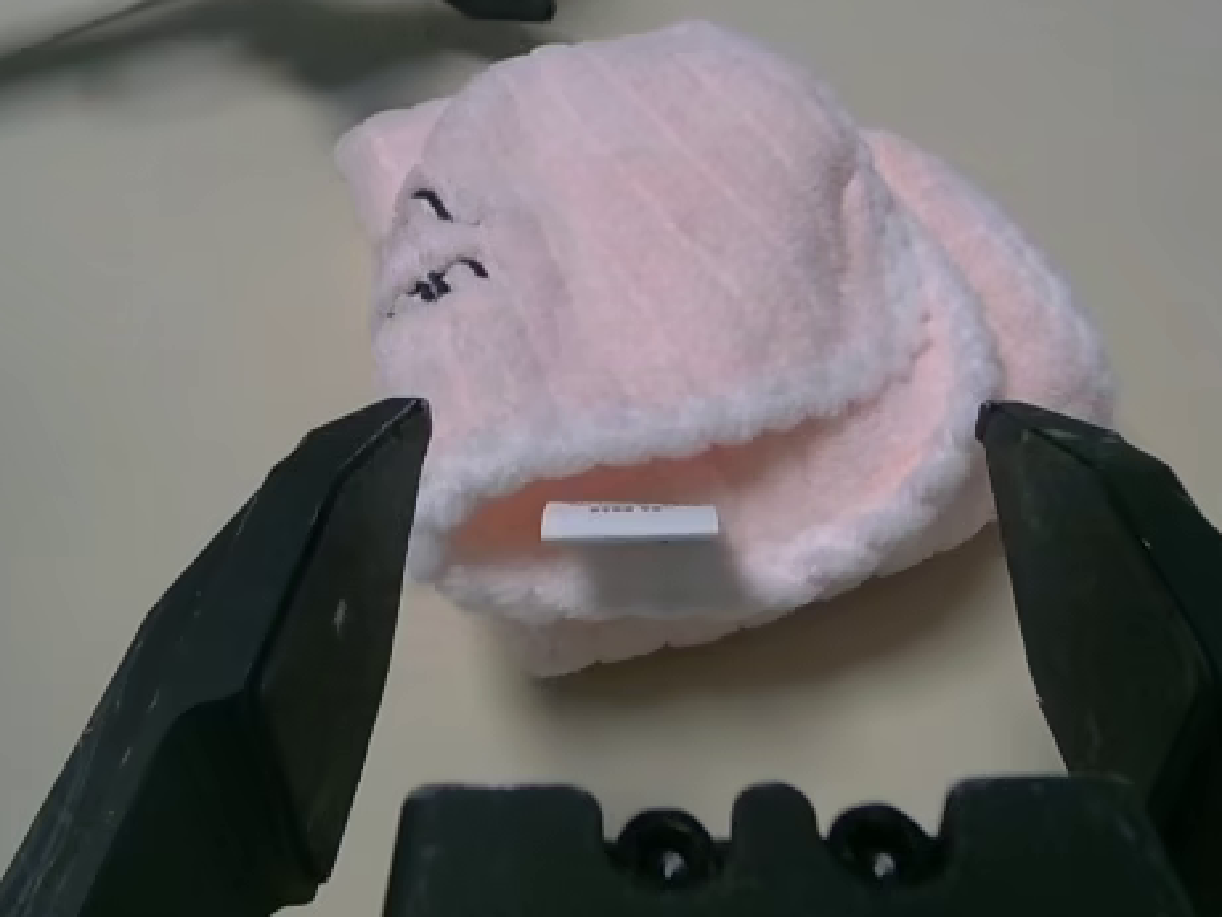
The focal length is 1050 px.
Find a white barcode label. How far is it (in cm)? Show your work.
Location: (565, 523)
Edge pixels: (542, 522), (717, 522)
Size in the image = 717 - 542 = 175 px
Real size ≈ 2.6 cm
Distance from the camera = focal length * real size / size in the image = 1050 * 2.6 / 175 = 15.6 cm
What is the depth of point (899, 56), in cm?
34.2
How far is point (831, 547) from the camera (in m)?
0.16
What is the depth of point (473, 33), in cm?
37.8
